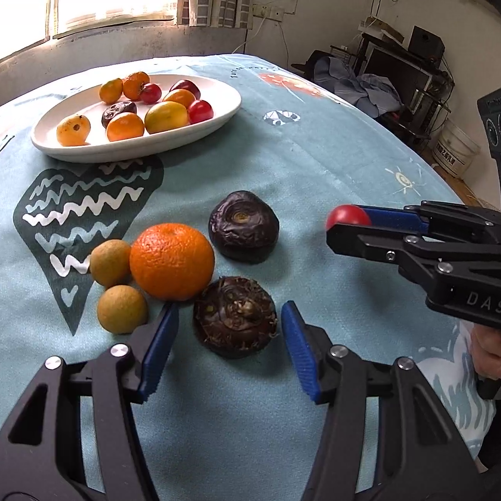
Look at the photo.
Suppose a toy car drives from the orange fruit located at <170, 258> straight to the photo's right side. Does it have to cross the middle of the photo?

yes

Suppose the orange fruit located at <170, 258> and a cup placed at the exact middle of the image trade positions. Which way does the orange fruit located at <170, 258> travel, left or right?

right

